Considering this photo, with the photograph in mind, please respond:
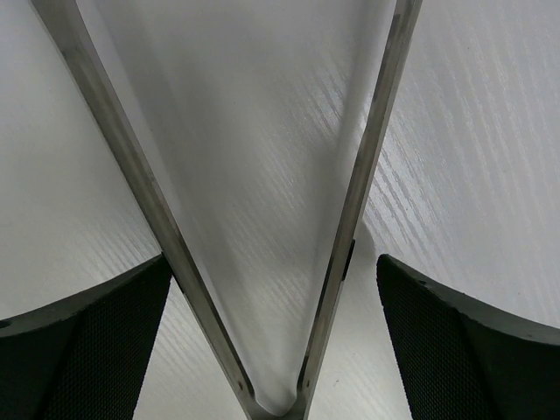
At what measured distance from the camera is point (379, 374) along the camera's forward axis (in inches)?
6.93

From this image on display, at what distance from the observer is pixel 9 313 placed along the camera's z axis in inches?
6.08

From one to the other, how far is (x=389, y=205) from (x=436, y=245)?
3.0 cm

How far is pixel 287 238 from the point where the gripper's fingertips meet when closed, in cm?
1.1

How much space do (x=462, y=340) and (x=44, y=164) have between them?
6.12 inches

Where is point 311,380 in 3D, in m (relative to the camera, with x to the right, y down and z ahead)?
(0.016, 0.086, 0.175)

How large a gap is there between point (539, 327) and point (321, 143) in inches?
3.59

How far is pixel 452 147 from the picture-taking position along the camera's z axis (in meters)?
0.140

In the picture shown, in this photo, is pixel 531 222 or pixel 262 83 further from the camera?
pixel 531 222

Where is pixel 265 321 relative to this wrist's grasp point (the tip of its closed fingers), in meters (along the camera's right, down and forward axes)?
(-0.003, 0.031, 0.014)

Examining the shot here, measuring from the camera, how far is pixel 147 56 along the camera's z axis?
0.124 meters

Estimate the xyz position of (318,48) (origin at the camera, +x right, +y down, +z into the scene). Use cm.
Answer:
(1.4, -6.1, 12.6)

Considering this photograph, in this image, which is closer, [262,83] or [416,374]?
[416,374]

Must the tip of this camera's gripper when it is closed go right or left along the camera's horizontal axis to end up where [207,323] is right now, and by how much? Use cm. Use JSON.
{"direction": "left", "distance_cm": 3.0}

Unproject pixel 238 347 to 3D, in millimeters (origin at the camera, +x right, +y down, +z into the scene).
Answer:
(-20, 66, 167)

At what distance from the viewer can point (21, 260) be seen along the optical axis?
147mm

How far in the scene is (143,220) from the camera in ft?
0.472

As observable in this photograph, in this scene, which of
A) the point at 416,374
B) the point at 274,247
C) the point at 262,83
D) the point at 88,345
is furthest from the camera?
the point at 274,247

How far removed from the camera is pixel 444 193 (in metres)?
0.146

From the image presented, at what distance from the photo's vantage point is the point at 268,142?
0.136 m

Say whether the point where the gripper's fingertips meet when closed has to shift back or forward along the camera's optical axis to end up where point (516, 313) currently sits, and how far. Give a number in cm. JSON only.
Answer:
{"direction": "forward", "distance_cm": 1.9}

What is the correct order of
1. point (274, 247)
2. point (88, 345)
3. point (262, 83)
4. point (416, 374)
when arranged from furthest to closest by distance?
point (274, 247)
point (262, 83)
point (416, 374)
point (88, 345)

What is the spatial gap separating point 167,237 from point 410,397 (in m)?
0.110

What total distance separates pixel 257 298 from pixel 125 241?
0.208 feet

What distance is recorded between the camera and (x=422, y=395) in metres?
0.103

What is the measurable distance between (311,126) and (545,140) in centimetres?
9.9

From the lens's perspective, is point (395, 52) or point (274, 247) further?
point (274, 247)
